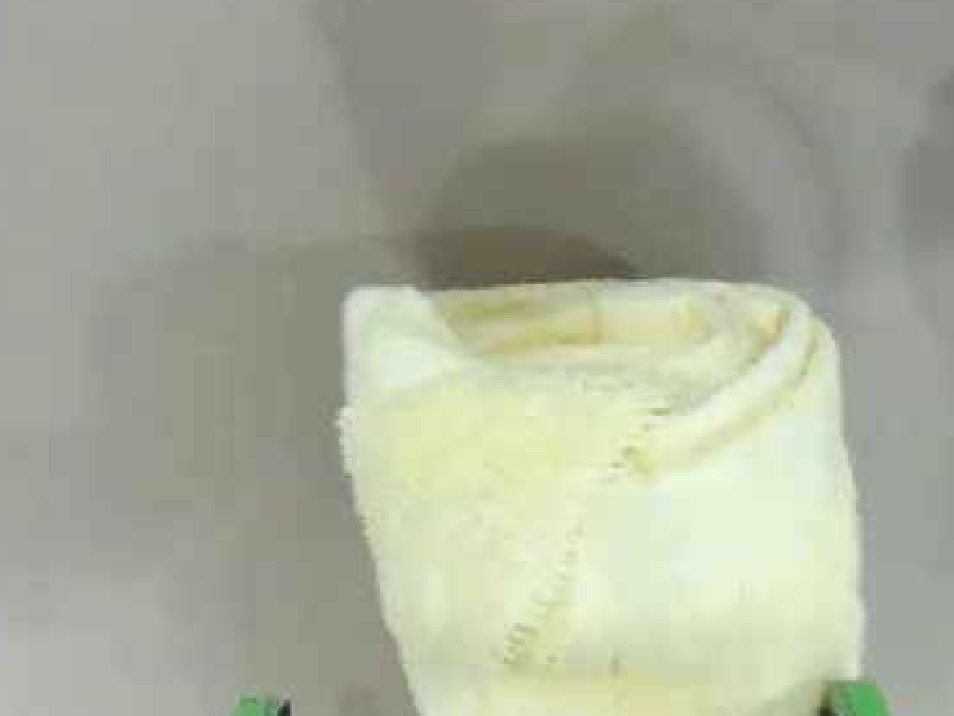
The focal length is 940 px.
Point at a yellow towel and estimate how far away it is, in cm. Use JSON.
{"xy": [601, 469], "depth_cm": 12.1}
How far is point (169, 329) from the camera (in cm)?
16.7
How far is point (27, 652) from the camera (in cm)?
18.3
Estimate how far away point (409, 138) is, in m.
0.164
